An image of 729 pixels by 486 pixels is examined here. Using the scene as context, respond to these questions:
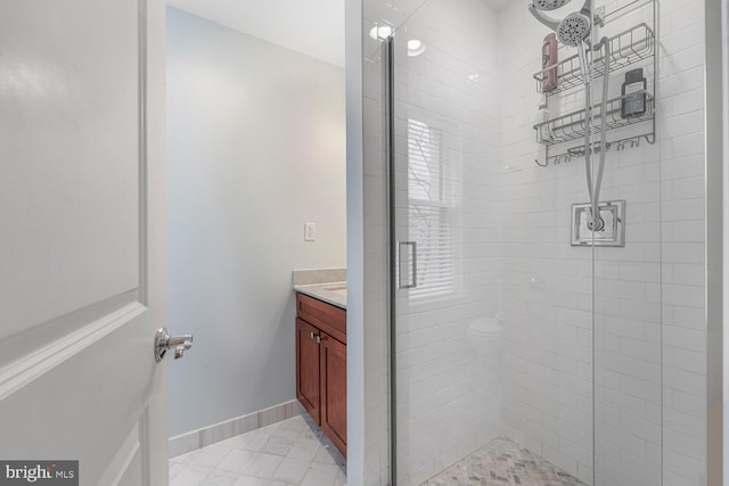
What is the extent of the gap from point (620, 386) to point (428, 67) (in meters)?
1.56

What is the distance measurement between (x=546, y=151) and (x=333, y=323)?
1.33m

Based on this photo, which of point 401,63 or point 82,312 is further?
point 401,63

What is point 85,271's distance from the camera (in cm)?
37

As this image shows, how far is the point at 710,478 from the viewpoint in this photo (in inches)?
37.6

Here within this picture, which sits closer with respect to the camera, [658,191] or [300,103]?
[658,191]

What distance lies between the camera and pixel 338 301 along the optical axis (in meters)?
1.59

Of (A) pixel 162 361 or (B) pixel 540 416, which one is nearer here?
(A) pixel 162 361

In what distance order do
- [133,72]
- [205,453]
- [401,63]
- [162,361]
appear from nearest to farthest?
[133,72], [162,361], [401,63], [205,453]

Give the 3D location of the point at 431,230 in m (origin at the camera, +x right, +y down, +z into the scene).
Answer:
(0.32, -0.06, 1.43)

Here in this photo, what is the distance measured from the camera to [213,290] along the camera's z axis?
185 centimetres

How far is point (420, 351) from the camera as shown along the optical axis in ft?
4.59

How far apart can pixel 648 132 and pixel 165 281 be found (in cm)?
167

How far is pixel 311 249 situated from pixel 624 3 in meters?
1.99

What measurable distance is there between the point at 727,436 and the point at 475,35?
1.80 m

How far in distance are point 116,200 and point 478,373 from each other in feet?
5.13

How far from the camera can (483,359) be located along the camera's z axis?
148 cm

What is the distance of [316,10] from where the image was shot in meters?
1.76

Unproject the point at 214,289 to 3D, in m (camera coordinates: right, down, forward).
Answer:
(-0.92, 0.29, 1.85)

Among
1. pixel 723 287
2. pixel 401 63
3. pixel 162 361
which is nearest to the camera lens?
pixel 162 361

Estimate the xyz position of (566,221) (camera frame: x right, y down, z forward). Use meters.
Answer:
(0.86, -0.09, 1.28)

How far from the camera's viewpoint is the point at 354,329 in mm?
1356

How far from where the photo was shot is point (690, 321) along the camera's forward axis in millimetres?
1041
